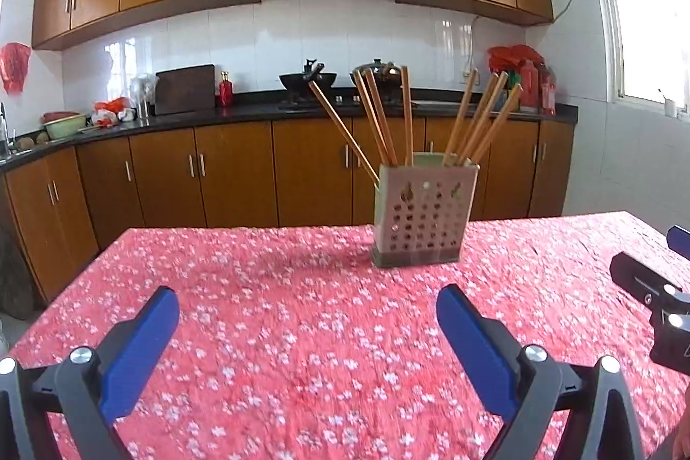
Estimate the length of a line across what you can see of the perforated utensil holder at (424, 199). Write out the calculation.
Real size ≈ 15.3 cm
Edge pixels: (423, 264), (428, 152)
Apparent size = √((428 - 423)² + (264 - 152)²) = 112 px
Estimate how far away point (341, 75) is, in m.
1.864
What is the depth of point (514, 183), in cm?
155.6
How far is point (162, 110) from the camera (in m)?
1.806
